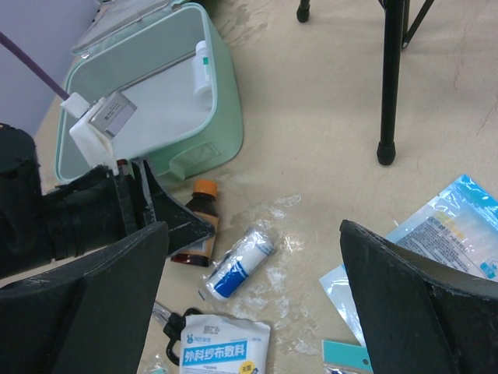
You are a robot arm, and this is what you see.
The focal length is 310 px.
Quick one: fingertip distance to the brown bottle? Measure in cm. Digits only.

21.2

